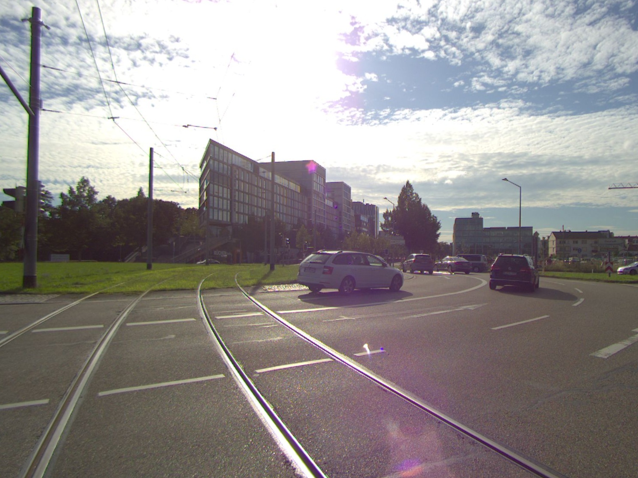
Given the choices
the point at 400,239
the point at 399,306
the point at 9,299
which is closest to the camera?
the point at 399,306

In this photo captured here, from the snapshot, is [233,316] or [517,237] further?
[517,237]

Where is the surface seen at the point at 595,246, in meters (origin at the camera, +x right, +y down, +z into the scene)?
(21.10, 0.52, 30.80)

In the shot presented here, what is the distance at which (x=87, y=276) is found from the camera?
18.5 meters

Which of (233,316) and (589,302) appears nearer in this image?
(233,316)

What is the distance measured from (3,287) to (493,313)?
13.6m

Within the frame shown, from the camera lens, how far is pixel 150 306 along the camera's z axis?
1016cm

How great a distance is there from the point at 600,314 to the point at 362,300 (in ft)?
19.3

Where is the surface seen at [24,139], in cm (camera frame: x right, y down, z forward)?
(-918, -299, 1388)

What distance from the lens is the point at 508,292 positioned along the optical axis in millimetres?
14414

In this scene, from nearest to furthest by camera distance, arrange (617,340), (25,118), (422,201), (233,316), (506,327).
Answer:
(617,340)
(506,327)
(233,316)
(25,118)
(422,201)

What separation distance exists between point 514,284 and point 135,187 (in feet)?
224

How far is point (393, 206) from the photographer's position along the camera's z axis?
75156 mm

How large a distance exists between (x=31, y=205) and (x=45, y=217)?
2356 inches

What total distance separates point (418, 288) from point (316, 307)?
6195 millimetres

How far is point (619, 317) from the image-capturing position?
9004 millimetres

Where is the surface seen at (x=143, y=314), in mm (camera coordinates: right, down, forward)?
(-3638, 1522, 9020)

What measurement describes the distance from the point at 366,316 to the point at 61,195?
71.8m

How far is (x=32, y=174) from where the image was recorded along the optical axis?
45.4 ft

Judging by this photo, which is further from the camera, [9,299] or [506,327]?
[9,299]

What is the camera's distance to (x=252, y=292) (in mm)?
13435

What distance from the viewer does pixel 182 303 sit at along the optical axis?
10.8 metres

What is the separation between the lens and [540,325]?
26.7 ft
